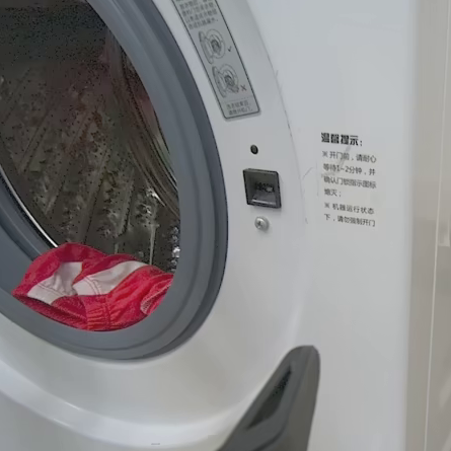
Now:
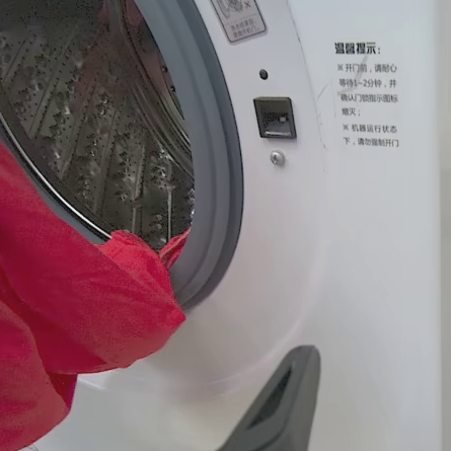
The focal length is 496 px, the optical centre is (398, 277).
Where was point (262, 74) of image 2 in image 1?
[253, 149]
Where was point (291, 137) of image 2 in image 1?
[276, 206]
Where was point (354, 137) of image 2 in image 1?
[334, 214]
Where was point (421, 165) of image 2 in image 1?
[394, 243]
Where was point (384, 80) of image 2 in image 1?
[364, 168]
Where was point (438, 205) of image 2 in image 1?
[408, 279]
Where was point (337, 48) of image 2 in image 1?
[324, 137]
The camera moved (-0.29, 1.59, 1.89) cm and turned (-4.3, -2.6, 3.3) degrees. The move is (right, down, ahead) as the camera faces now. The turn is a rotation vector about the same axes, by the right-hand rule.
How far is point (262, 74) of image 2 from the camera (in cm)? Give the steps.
Same point in image 1: (253, 149)
Lens distortion: small
Corrected for the turn = (253, 149) rotated by (4.3, 2.6, -3.3) degrees = (266, 118)
Parallax in y = 118 - 74 = 44 px
Pixels from centre = 118 - 277 = -159 px
Depth = (focal length * move down - pixels from centre * move ahead) / parallax = (496 * 1.59 - (-159) * 1.89) / 44 = (788.64 - (-300.51)) / 44 = 1089.15 / 44 = 24.8 cm
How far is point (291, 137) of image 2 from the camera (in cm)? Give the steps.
Same point in image 1: (276, 206)
Lens distortion: small
Corrected for the turn = (276, 206) rotated by (4.3, 2.6, -3.3) degrees = (293, 175)
Parallax in y = 175 - 137 = 38 px
Pixels from centre = 175 - 277 = -102 px
Depth = (focal length * move down - pixels from centre * move ahead) / parallax = (496 * 1.59 - (-102) * 1.89) / 38 = (788.64 - (-192.78)) / 38 = 981.42 / 38 = 25.8 cm
